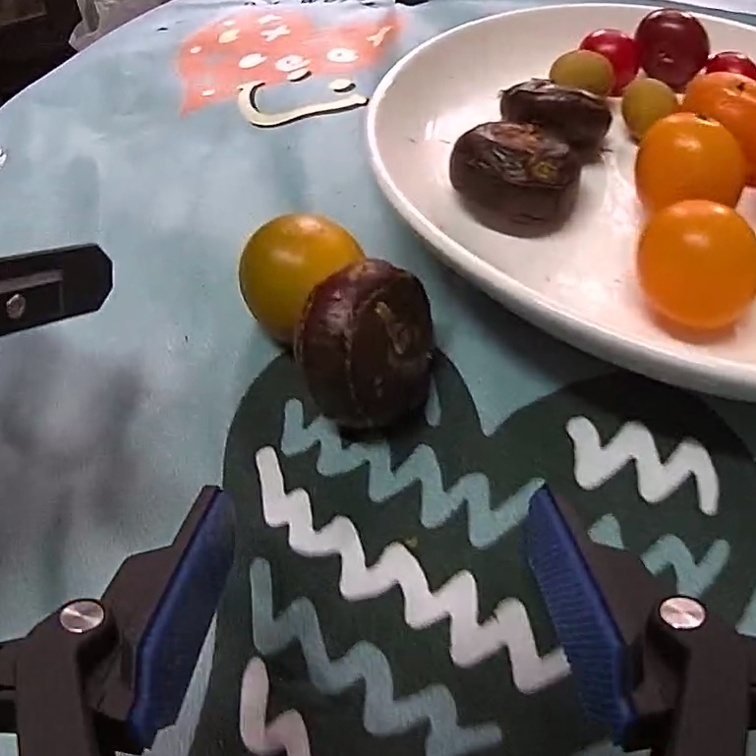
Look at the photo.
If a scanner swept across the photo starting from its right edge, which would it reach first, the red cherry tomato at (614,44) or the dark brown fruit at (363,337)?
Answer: The red cherry tomato
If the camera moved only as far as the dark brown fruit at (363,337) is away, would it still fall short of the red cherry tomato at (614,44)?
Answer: Yes
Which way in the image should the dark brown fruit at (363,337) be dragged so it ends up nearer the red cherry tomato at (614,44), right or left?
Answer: Right
